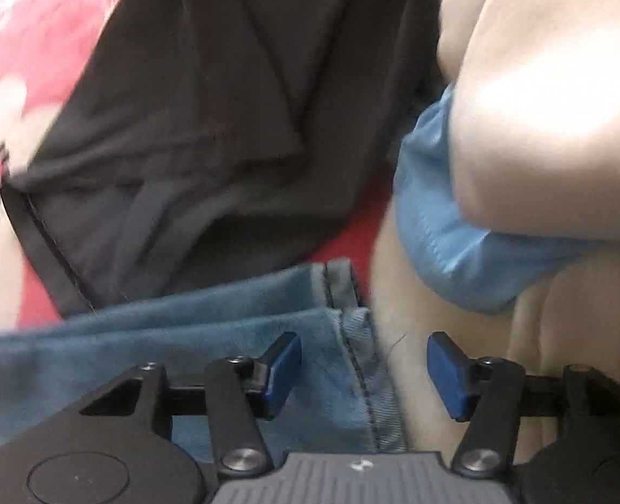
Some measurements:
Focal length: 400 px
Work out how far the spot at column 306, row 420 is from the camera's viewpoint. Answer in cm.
Looks like 15.4 cm.
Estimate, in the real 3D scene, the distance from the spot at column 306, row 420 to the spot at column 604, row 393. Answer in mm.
115 mm
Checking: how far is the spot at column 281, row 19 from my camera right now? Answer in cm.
17.1 cm, roughly.
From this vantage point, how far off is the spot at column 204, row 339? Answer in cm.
Estimated at 16.2 cm.
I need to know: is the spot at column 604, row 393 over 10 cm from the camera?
No.
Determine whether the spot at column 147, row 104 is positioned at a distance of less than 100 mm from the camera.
No.
